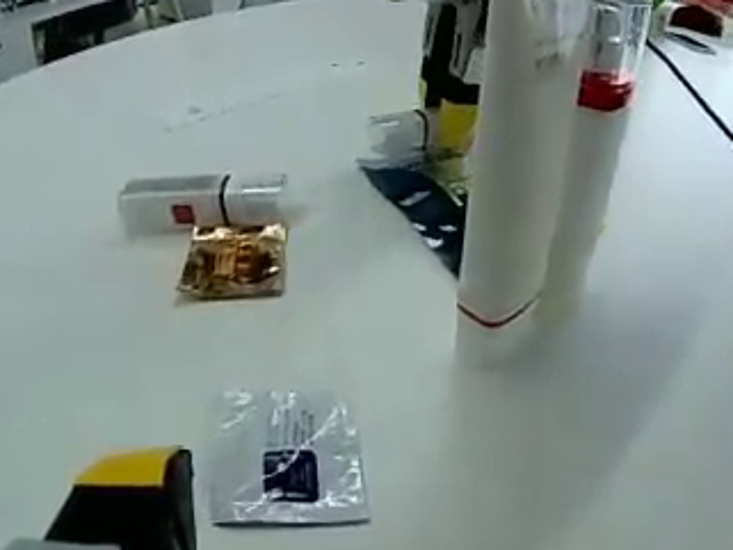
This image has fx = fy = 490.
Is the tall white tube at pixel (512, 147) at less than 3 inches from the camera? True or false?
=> false
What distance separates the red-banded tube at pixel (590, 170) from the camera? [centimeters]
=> 18.5 centimeters
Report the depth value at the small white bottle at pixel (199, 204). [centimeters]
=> 30.2 centimeters
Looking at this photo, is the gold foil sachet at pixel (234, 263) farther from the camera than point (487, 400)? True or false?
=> true
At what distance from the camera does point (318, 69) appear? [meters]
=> 0.572 meters
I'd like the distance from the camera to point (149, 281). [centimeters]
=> 27.8 centimeters
